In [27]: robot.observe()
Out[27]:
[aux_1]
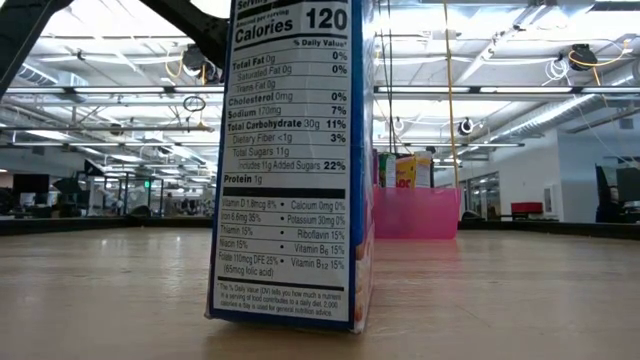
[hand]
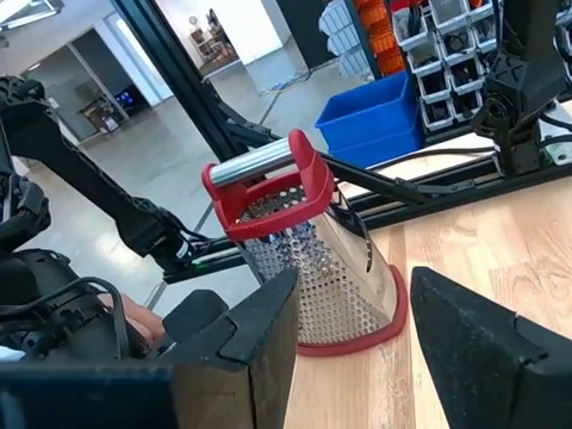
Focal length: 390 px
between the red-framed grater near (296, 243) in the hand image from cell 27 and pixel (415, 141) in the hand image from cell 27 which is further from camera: pixel (415, 141) in the hand image from cell 27
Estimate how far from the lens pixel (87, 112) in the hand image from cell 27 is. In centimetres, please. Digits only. 512
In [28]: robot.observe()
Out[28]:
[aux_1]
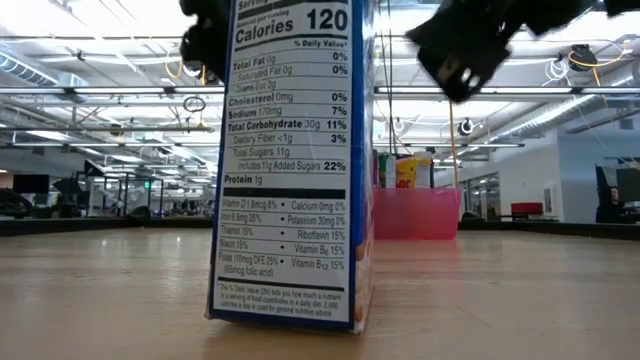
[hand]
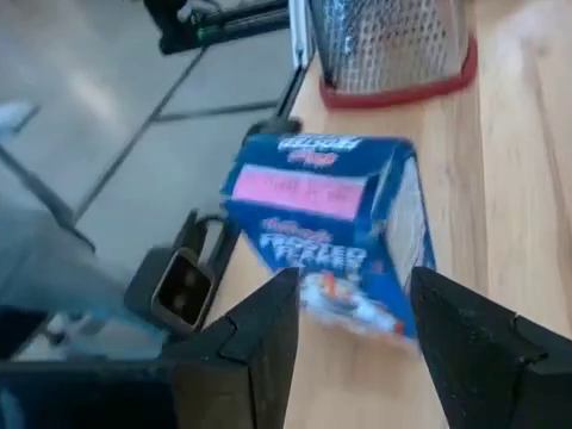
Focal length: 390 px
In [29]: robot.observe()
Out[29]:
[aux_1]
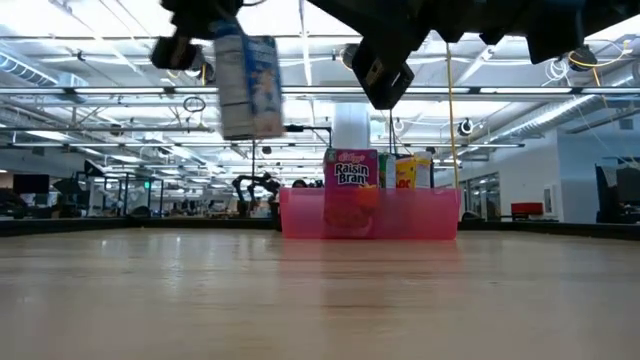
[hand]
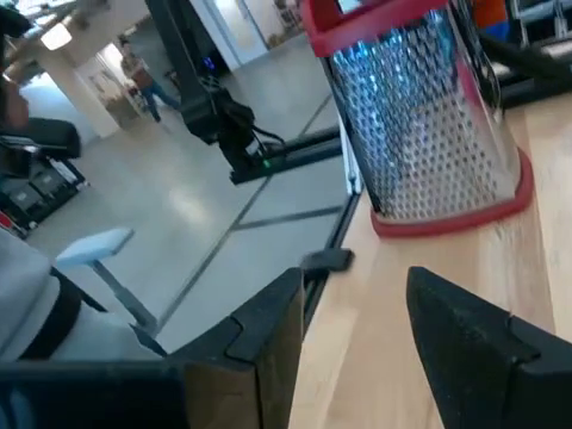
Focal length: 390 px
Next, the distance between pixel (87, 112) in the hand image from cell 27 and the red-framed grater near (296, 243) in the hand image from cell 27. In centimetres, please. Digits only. 555
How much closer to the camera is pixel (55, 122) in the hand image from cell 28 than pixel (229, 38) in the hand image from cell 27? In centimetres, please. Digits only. 208
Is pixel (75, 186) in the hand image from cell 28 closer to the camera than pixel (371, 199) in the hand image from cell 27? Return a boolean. False
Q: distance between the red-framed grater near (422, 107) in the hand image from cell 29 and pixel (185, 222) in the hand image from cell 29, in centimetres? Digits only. 288
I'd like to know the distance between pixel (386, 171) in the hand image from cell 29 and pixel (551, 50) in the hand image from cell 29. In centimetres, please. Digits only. 36
